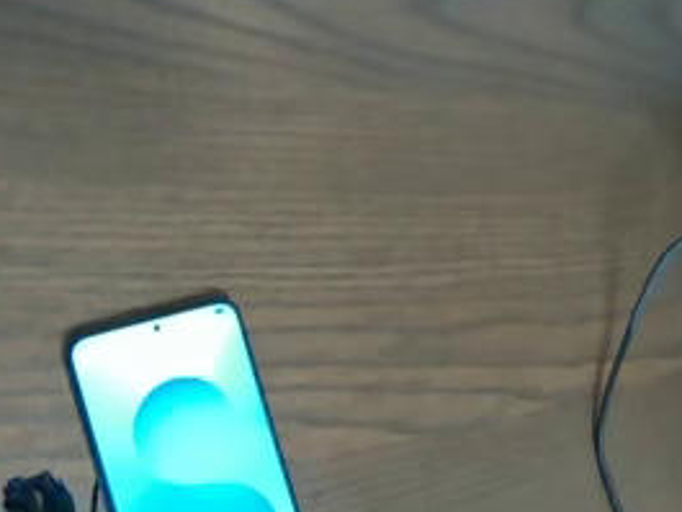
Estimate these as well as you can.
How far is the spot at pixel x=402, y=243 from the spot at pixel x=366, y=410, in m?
0.09
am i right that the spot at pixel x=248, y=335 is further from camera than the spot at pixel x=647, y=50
No
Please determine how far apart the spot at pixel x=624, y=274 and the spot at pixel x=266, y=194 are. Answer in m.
0.25
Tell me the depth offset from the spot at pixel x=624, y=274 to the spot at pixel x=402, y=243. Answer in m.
-0.08
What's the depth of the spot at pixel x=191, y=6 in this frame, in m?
0.42
